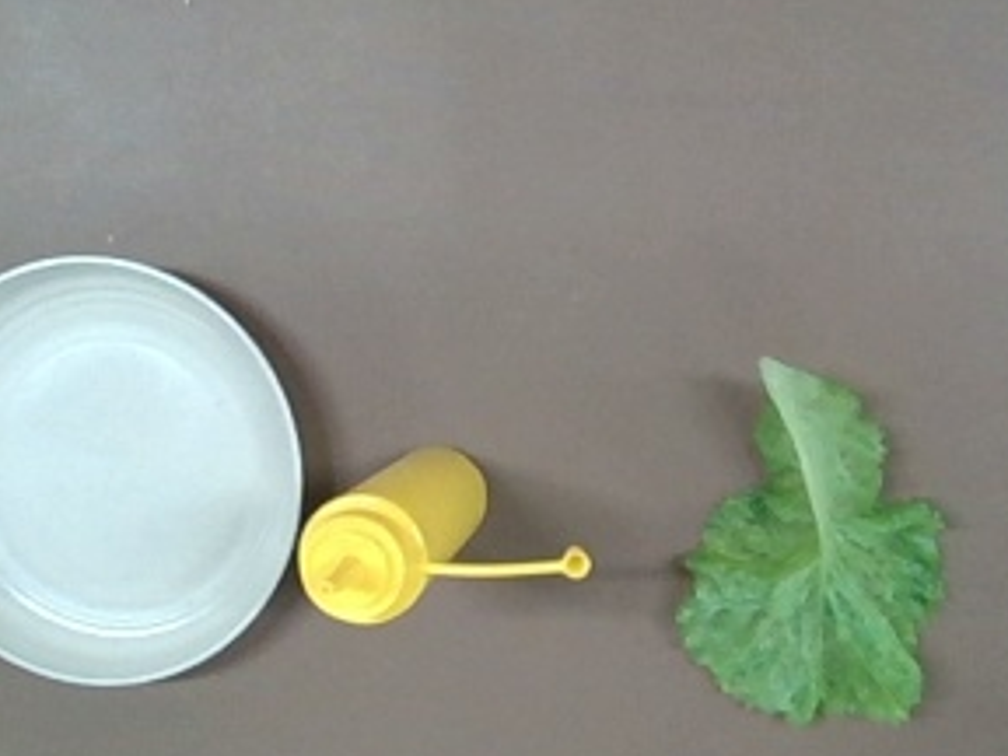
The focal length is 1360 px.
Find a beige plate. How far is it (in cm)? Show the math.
Position in the image: (96, 467)
Edges: (96, 257), (96, 684)
Size in pixels = 684 - 257 = 427 px
Real size ≈ 19.8 cm
Distance = focal length · real size / size in pixels = 1360 · 19.8 / 427 = 63.1 cm
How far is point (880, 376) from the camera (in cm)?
60.2
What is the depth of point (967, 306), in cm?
59.5
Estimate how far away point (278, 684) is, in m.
0.642
